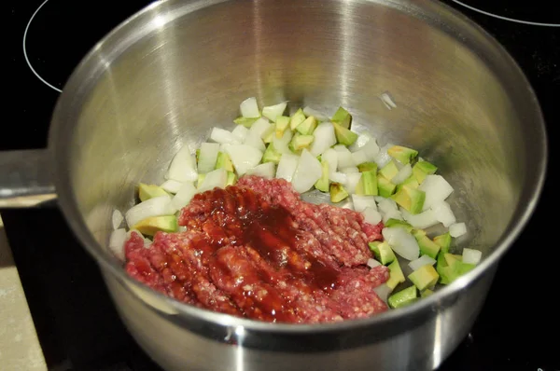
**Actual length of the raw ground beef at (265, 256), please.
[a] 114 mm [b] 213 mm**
a

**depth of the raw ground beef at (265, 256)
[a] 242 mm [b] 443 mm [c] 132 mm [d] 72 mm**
b

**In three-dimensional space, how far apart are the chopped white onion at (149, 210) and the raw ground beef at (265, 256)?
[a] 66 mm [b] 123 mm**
a

